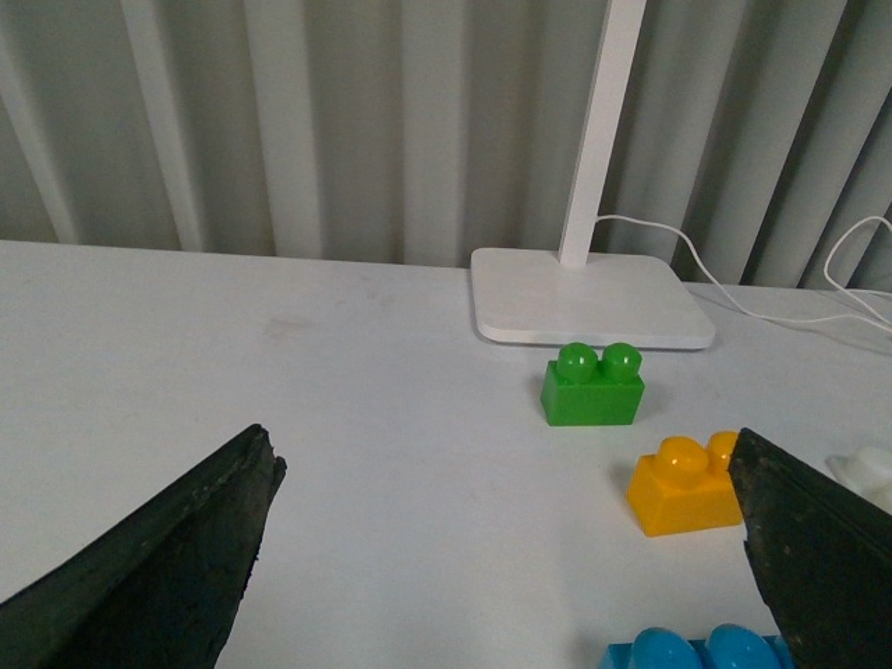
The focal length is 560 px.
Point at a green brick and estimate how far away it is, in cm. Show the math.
Location: (595, 389)
Edges: (544, 384), (644, 384)
Size in the image = 644 - 544 = 100 px
Physical size ≈ 7.0 cm
Distance = focal length · physical size / size in the image = 560 · 7.0 / 100 = 39.2 cm
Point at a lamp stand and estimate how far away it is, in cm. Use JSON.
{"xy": [593, 296], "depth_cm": 54.0}
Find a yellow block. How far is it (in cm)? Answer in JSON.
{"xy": [683, 488], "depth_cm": 31.1}
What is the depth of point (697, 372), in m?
0.476
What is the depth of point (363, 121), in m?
0.606
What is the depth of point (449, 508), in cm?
34.1
